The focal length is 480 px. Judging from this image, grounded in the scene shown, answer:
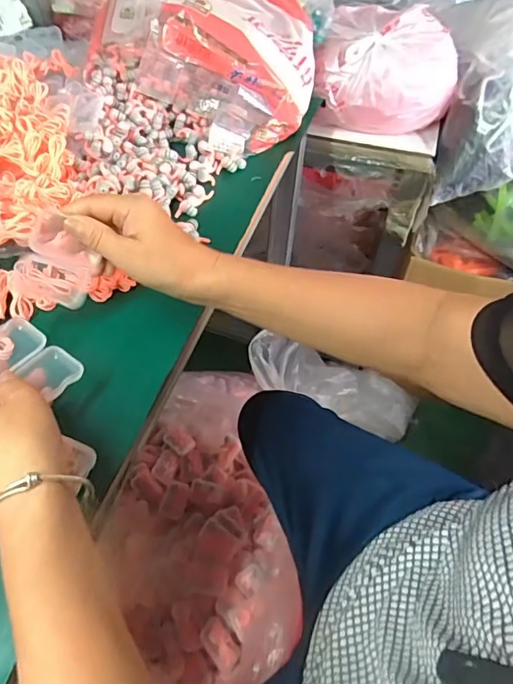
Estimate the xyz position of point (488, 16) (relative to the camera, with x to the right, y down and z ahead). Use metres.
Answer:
(0.370, -0.521, 0.755)

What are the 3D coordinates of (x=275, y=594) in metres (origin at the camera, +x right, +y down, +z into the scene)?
(0.019, 0.301, 0.640)

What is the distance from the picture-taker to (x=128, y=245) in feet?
1.117

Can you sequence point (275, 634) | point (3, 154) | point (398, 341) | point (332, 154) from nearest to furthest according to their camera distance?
point (398, 341) < point (3, 154) < point (275, 634) < point (332, 154)

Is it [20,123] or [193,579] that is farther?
[193,579]

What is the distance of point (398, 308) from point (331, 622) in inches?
9.19

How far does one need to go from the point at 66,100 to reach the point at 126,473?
431 mm

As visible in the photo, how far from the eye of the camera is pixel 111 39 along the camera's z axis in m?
0.547

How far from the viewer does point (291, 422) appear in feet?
2.129

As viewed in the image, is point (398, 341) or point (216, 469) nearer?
point (398, 341)

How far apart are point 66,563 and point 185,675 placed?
0.523 metres

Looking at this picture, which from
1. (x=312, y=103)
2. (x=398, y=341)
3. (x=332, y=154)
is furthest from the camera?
(x=332, y=154)

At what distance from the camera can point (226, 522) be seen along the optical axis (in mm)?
719

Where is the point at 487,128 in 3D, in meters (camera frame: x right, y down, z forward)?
(0.332, -0.312, 0.705)

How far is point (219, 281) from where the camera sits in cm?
36.1

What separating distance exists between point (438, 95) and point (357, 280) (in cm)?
45.7

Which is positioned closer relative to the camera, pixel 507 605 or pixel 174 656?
pixel 507 605

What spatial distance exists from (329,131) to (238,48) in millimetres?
253

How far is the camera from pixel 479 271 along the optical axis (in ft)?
3.001

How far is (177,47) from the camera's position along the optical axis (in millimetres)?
515

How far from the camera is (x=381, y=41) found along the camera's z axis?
0.666m

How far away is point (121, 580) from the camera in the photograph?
0.700m

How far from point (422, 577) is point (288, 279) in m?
0.223
